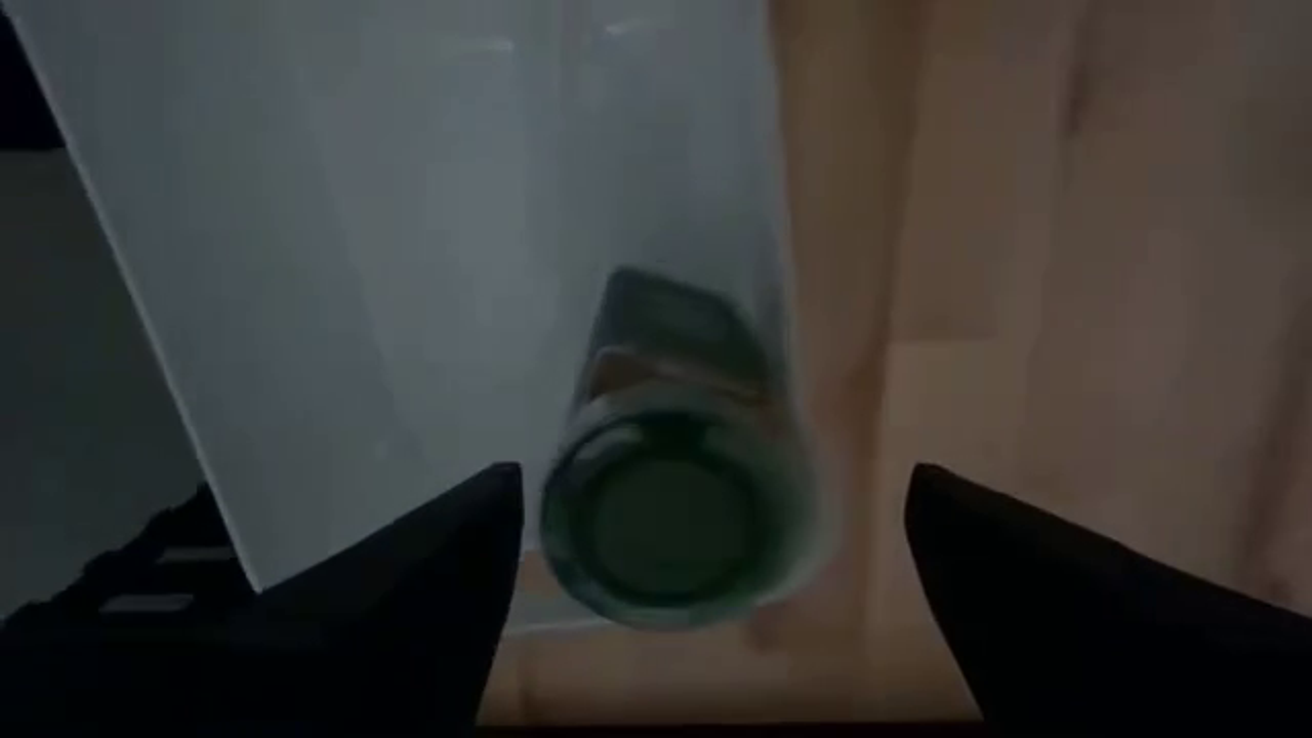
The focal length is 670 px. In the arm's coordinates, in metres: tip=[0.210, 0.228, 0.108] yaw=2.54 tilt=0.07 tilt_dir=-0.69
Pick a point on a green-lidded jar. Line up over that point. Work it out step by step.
Green-lidded jar: at (667, 511)
Where the gripper would land: (725, 479)
Gap right in the image ≈ -0.010 m
Gap up in the image ≈ -0.005 m
Image right, in the arm's axes = (cos(yaw), sin(yaw)) = (cos(2.54), sin(2.54)) = (-0.824, 0.566)
Image up, in the arm's axes = (-sin(yaw), cos(yaw)) = (-0.566, -0.824)
Move = gap right × image right + gap up × image up = -0.010 × (-0.824, 0.566) + (-0.005) × (-0.566, -0.824) = (0.011, -0.002) m
Target = tip + move = (0.210, 0.228) + (0.011, -0.002) = (0.221, 0.226) m
Length of the move = √(0.011² + (-0.002)²) = 0.011 m
Already lined up (within 0.02 m)? 0.011 < 0.02, so yes
